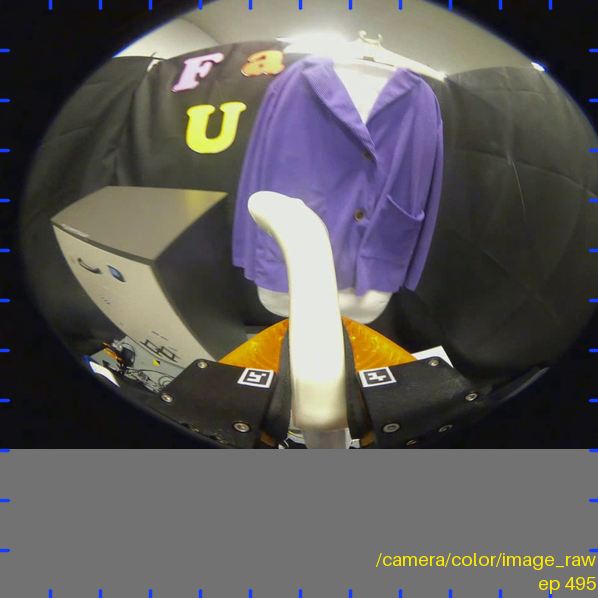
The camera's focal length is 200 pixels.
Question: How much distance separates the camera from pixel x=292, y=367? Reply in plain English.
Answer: Roughly 3.1 inches.

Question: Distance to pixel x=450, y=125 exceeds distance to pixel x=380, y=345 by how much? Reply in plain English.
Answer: That's about 17.2 inches.

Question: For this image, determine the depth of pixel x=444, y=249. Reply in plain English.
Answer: That's 24.2 inches.

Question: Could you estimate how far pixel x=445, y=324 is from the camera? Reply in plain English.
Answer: It's about 19.6 inches away.

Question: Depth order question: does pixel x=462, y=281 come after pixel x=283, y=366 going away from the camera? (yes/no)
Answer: yes

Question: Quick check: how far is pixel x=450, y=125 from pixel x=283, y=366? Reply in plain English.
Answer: roughly 36.6 inches

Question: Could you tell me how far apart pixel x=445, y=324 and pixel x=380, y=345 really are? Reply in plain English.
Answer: roughly 28.4 inches

